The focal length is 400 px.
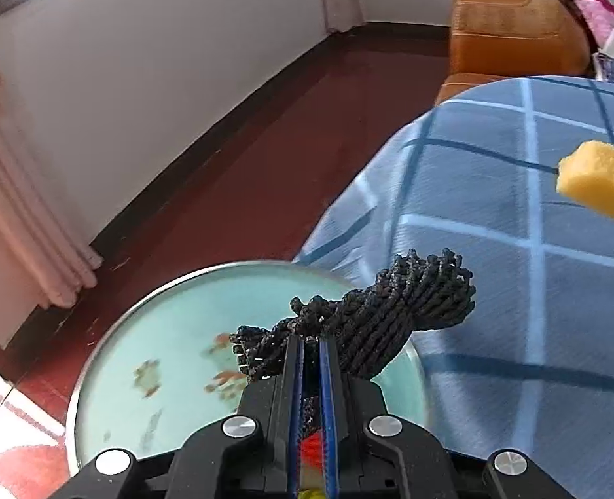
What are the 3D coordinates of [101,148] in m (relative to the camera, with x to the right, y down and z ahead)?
(-0.644, -0.317, 1.124)

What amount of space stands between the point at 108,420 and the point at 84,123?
107.7cm

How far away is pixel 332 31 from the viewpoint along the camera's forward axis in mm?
2306

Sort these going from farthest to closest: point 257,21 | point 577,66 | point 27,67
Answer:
1. point 257,21
2. point 577,66
3. point 27,67

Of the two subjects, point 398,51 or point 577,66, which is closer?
point 577,66

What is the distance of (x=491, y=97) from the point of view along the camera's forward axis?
40.8 cm

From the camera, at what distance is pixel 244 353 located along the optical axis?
0.149m

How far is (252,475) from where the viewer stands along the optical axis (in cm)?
6.6

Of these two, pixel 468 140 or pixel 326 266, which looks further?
pixel 326 266

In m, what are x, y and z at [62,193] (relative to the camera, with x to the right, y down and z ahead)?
(-0.718, -0.164, 1.023)

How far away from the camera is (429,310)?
0.558 feet

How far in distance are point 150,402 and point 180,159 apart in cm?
129.5

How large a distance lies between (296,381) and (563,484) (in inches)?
6.00

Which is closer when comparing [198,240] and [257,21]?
[198,240]

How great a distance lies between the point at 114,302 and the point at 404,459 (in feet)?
4.003

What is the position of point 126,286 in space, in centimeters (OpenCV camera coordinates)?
(-56.0, 11.5, 116.5)

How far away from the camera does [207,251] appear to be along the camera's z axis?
1.238 metres

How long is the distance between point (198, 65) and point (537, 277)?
1512mm

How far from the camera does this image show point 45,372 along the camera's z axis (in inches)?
37.46

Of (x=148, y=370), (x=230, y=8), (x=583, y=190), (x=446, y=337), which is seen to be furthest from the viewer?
(x=230, y=8)

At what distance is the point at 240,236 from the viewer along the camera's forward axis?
127.2cm

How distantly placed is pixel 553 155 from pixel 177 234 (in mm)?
1196

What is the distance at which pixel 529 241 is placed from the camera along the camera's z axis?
0.257m
